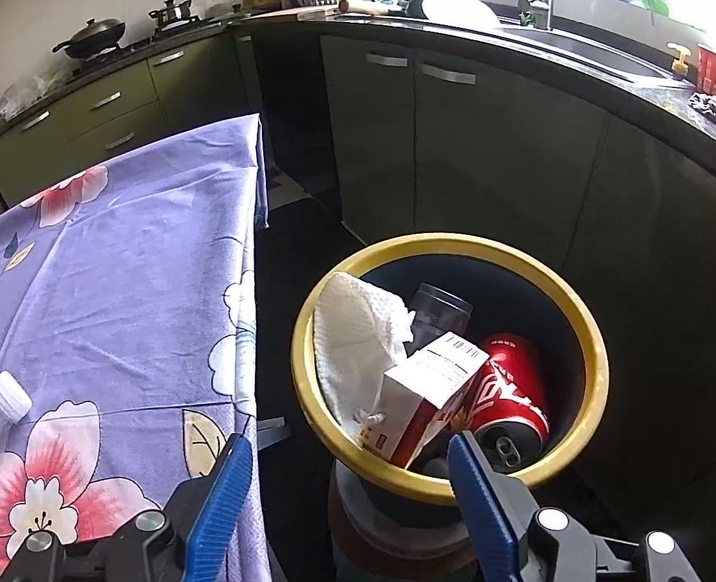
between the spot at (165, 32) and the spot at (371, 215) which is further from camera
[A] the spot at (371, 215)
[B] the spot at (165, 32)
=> B
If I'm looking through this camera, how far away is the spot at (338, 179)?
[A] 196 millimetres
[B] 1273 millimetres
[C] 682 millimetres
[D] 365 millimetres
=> B
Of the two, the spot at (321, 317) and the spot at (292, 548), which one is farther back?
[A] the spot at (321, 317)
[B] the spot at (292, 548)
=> B
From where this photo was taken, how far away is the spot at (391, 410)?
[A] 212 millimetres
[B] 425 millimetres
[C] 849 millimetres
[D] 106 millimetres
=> A
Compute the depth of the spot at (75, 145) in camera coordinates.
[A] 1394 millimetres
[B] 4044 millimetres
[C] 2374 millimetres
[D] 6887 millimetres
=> A
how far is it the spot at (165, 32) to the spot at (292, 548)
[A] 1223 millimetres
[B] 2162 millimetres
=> B
